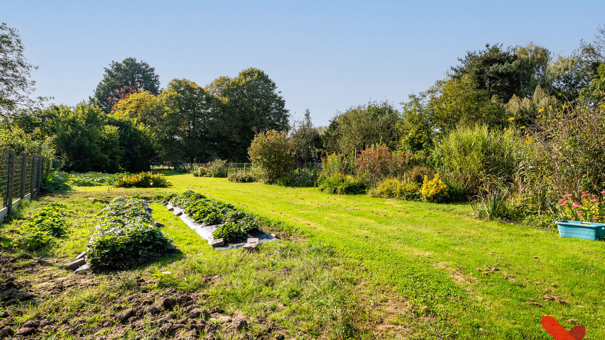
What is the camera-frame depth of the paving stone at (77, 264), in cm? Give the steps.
Edges: (66, 269), (85, 260)
Physical span parallel to the image plane ~ 27.3 cm
Span in pixels = sqrt((85 - 66)**2 + (269 - 260)**2) = 21 px
Focal length ~ 290 px
Distance = focal length * physical span / span in pixels = 290 * 27.3 / 21 = 377.0 cm
